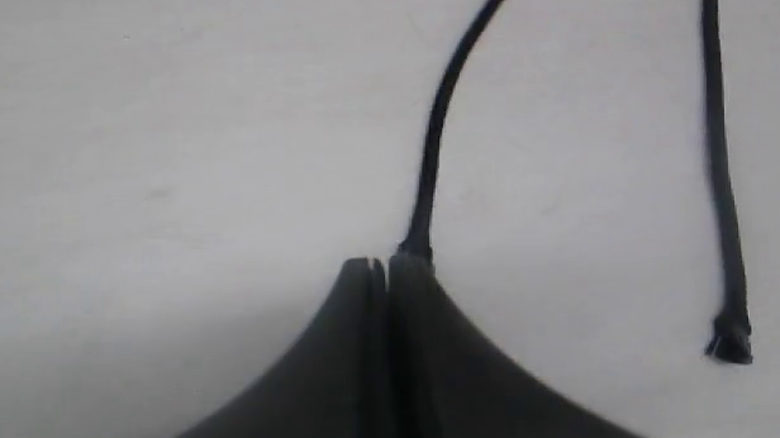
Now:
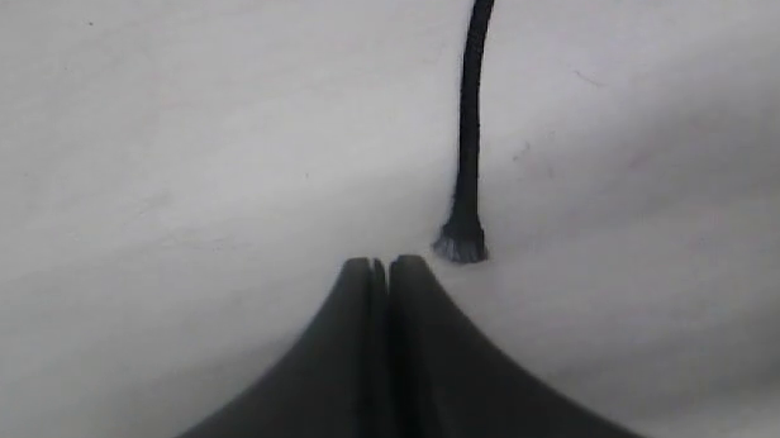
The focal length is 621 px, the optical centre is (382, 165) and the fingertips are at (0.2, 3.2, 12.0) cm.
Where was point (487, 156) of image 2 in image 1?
[439, 192]
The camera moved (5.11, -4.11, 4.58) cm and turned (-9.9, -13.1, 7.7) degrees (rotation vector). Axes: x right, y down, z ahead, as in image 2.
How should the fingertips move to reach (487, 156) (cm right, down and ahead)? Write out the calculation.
In image 1: (439, 192)
Lens distortion: small
Corrected for the turn = (439, 192) rotated by (9.9, 13.1, -7.7) degrees = (585, 64)
Disparity in x = 585 - 487 = 98 px
Pixels from centre = 585 - 382 = 203 px
Depth = (focal length * move right - pixels from centre * move ahead) / disparity = (621 * 5.11 - 203 * 4.58) / 98 = (3173.31 - 929.74) / 98 = 2243.57 / 98 = 22.9 cm
Right of the camera = (x - centre x) * depth / focal length = (487 - 382) * 22.9 / 621 = 3.9 cm
Down from the camera = (y - centre y) * depth / focal length = (156 - 165) * 22.9 / 621 = -0.3 cm
Offset = (right, down, depth) - fingertips = (3.9, -0.3, 22.9) - (0.2, 3.2, 12.0) = (3.7, -3.5, 10.9) cm
Would the fingertips close on that exact spot? no
